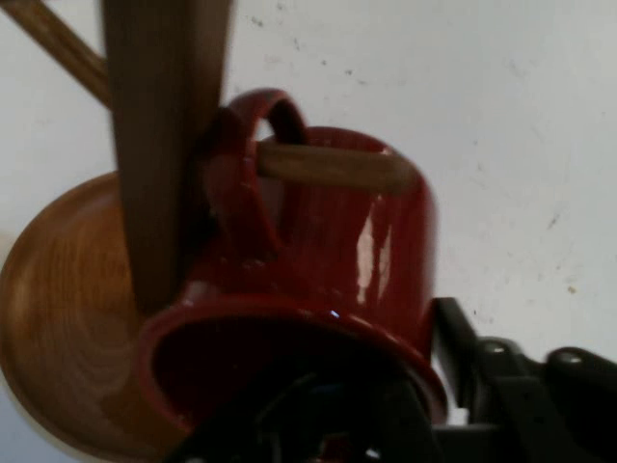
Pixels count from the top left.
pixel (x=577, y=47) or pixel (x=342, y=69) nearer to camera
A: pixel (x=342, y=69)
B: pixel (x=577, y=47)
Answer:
A
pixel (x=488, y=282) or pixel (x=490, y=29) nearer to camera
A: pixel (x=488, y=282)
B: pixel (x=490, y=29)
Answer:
A
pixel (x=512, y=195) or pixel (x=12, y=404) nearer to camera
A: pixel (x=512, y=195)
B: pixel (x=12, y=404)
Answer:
B
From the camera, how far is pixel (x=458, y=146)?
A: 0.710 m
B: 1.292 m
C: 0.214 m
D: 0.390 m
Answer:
D
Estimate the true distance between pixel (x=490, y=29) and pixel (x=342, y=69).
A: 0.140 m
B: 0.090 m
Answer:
A
